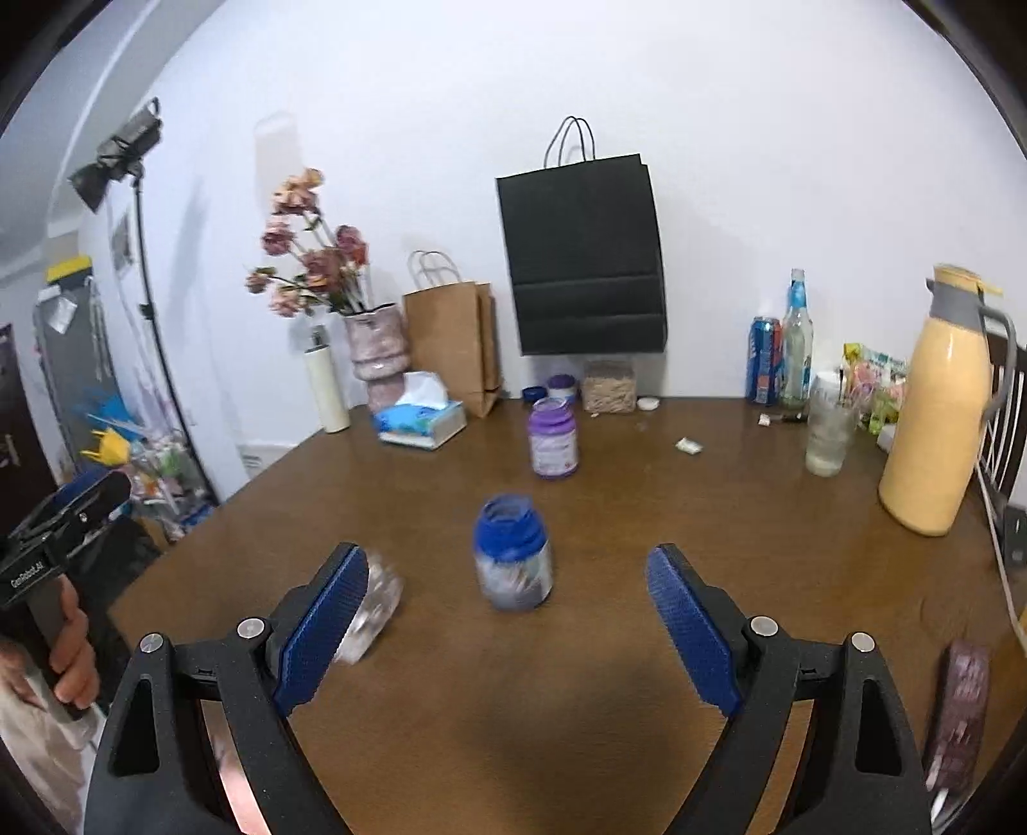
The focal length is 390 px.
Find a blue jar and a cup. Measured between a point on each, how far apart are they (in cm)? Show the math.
Blue jar: at (511, 543), depth ≈ 30.9 cm
Cup: at (832, 421), depth ≈ 39.0 cm
Difference in the image plane ≈ 44.1 cm
Depth difference = 39.0 - 30.9 = 8.1 cm
Total distance = √(difference in the image plane² + depth difference²) = √(44.1² + 8.1²) = 44.8 cm
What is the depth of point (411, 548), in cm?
43.7
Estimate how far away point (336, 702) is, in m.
0.252
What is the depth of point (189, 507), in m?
1.430
